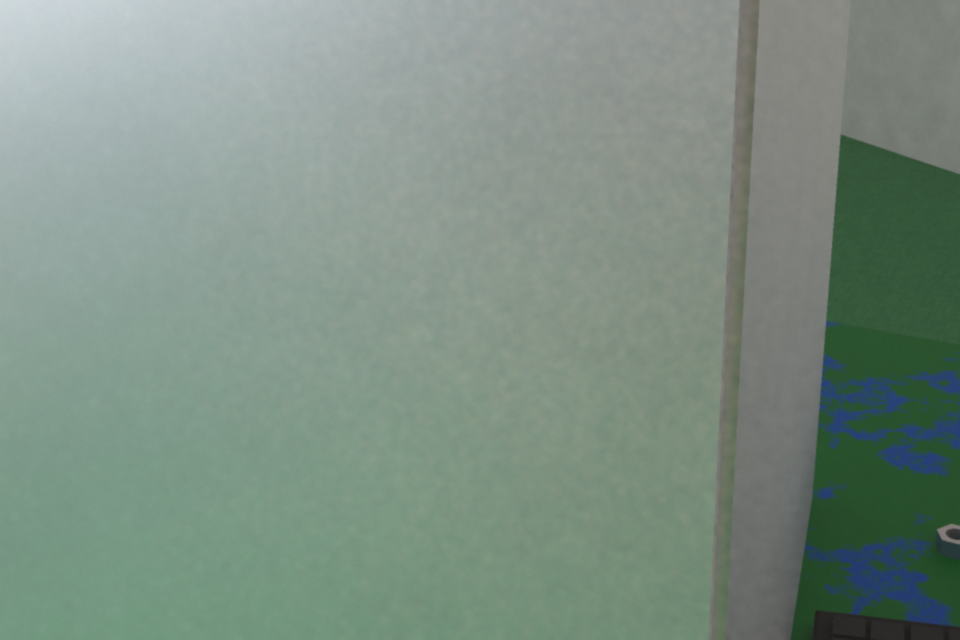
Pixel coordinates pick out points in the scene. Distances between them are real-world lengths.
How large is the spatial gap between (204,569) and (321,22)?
0.515 ft

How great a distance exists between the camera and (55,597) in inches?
17.43

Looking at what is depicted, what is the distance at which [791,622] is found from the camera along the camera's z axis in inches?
31.87

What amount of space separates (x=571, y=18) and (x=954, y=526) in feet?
2.10

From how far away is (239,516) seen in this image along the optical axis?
41.4 centimetres

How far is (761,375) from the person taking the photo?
0.44m

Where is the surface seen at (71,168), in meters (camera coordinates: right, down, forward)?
(-0.100, -0.037, 0.384)

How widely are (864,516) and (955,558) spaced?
0.06 metres

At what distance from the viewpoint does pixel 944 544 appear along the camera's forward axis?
0.88 meters

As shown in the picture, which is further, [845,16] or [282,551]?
[845,16]

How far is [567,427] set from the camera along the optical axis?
37.7 centimetres

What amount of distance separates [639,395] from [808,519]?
57.9cm

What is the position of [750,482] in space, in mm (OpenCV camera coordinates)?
(74, 45, 433)

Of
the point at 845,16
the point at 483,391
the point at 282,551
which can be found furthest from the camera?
the point at 845,16

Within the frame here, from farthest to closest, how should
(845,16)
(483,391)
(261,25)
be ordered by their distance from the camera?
1. (845,16)
2. (483,391)
3. (261,25)

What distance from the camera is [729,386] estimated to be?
0.37m

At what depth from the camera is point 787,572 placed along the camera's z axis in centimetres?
71.0

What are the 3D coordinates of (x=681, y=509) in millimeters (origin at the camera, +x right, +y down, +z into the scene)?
(48, 45, 378)

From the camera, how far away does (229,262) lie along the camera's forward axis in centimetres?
38.3

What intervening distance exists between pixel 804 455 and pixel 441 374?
1.424 ft

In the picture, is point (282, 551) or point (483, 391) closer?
point (483, 391)

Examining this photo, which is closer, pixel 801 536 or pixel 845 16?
pixel 845 16

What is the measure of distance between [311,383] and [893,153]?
143.13 inches
